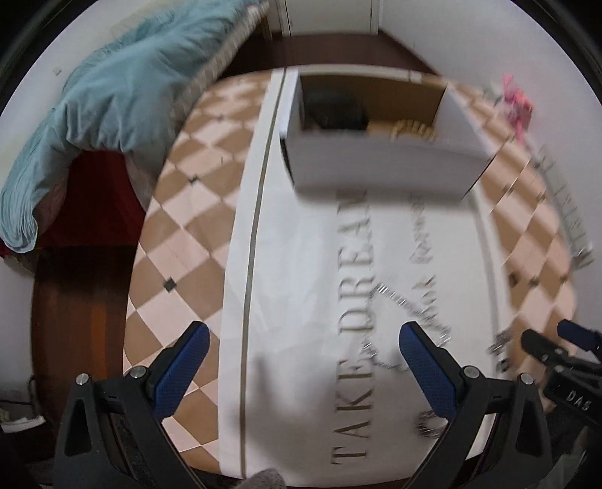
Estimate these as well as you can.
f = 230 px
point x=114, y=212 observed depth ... 37 centimetres.
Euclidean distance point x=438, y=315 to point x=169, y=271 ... 24 centimetres.
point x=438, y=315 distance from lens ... 16 centimetres.
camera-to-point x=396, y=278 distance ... 17 centimetres.
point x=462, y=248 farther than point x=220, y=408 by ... 3 centimetres.
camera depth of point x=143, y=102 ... 22 centimetres.
